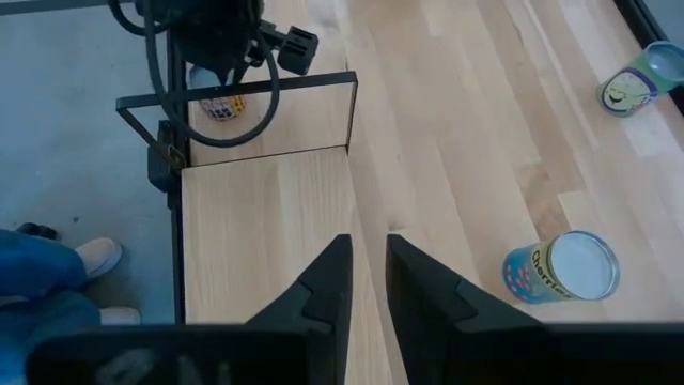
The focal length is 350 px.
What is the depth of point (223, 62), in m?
0.32
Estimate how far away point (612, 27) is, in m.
0.57
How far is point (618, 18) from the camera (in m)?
0.57
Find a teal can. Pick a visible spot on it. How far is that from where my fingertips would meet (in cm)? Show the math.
Where the fingertips would meet: pixel (375, 249), depth ≈ 10.9 cm
Teal can: pixel (652, 75), depth ≈ 44.1 cm
Forward = object depth - fingertip depth = 44.1 - 10.9 = 33.2 cm
Right of the fingertips ≈ 39.1 cm
Down from the fingertips ≈ -16.7 cm
Distance = √(forward² + right² + down²) = √(33.2² + 39.1² + (-16.7)²) = 53.9 cm
